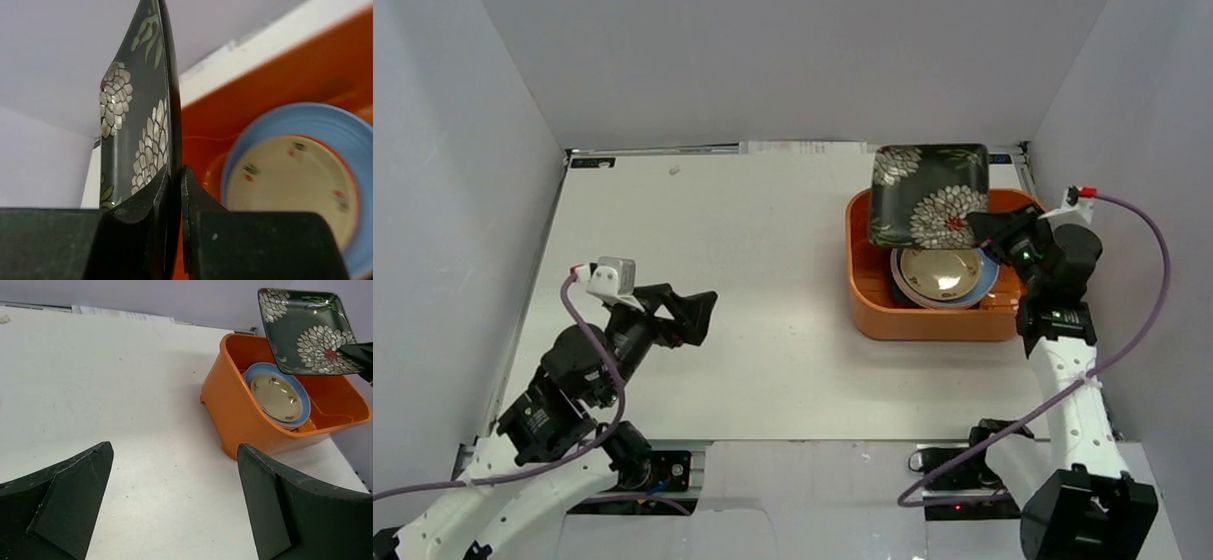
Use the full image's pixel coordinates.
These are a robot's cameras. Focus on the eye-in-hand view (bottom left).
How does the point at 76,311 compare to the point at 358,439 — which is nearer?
the point at 76,311

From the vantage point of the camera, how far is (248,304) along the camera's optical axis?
33.80 inches

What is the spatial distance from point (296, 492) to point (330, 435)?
0.530 meters

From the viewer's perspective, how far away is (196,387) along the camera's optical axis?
24.45 inches

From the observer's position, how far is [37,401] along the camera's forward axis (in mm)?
435

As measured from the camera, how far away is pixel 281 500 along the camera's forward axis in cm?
8.3

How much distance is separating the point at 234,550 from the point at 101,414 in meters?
0.366

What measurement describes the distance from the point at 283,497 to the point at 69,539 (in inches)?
3.45

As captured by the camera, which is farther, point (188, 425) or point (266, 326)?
point (188, 425)

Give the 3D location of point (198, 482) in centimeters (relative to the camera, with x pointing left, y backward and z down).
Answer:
(-3.3, -46.5, 12.2)

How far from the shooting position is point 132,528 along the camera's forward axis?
0.376 metres

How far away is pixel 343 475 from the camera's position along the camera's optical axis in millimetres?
644

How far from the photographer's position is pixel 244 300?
838 mm

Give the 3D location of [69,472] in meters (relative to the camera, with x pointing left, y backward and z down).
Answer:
(0.047, -0.096, 0.021)

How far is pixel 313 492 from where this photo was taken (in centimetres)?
6.8

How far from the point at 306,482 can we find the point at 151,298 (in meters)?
0.758

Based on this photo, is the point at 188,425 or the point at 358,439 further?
the point at 358,439

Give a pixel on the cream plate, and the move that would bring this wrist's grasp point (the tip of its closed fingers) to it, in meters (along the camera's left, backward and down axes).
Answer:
(278, 396), offset (-0.261, -0.452, -0.083)
